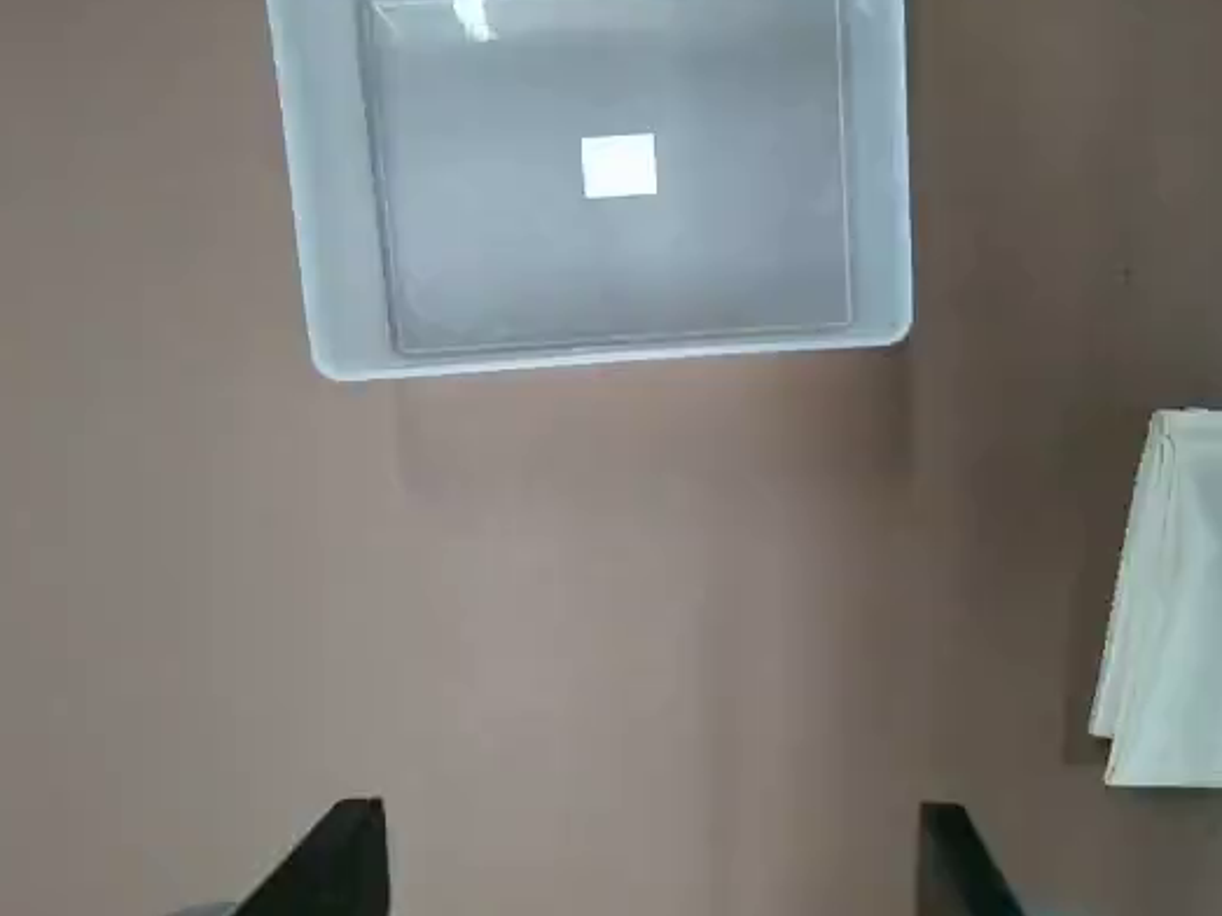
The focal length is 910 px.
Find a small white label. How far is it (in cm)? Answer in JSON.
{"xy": [622, 164], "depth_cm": 56.5}
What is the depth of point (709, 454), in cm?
59.3
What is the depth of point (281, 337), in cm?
57.7
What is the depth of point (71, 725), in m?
0.615
